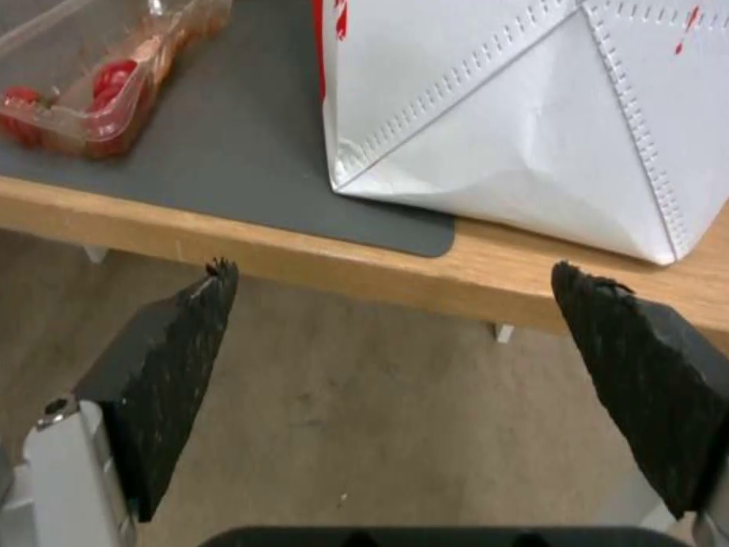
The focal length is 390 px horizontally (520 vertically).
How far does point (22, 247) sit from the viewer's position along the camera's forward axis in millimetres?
1211

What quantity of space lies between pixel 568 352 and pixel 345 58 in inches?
47.32

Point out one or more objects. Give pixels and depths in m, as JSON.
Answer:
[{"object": "bag", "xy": [538, 109], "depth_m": 0.181}]

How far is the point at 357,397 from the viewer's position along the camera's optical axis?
106.0 centimetres

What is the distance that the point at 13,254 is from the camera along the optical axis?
1.190 meters

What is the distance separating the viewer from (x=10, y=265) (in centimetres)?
116.7

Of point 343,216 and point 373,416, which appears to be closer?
point 343,216

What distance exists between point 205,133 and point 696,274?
0.320 meters

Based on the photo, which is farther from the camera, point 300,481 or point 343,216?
point 300,481

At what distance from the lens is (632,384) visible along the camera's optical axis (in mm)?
91

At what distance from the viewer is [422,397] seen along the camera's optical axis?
1071 mm

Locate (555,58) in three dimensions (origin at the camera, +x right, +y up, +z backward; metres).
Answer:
(0.084, 0.071, -0.169)

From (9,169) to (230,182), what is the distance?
0.135 m

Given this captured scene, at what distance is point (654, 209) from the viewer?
0.642 ft

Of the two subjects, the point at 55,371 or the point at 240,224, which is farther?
the point at 55,371

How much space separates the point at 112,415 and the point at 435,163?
175 millimetres

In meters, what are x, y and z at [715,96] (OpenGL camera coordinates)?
(0.151, 0.057, -0.165)

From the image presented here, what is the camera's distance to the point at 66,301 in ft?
3.669
